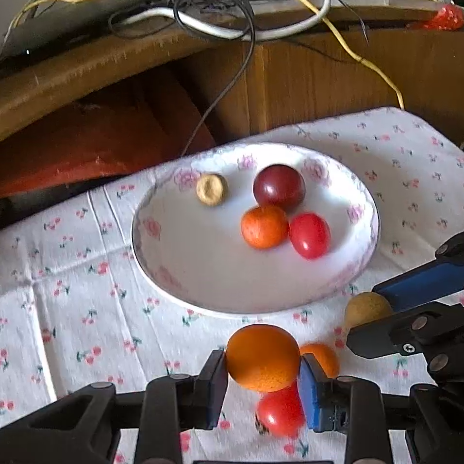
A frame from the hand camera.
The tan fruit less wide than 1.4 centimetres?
no
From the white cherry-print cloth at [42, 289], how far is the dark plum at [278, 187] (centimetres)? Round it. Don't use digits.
twenty-one centimetres
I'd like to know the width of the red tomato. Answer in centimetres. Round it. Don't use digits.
three centimetres
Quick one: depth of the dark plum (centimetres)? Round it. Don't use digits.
twenty-seven centimetres
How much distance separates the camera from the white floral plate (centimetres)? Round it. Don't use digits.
twenty-five centimetres
